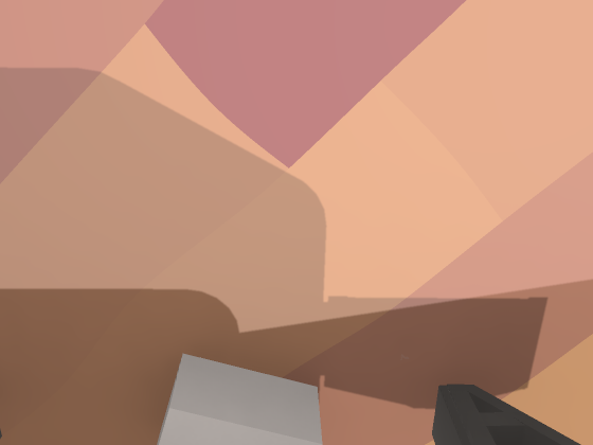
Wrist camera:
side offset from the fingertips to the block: right: 4 mm
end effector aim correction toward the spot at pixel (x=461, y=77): right: 38 mm and up: 57 mm
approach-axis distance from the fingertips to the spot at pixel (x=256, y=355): 6 mm
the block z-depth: 96 mm
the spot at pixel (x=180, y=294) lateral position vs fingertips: left: 6 mm
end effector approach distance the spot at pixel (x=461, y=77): 5 mm
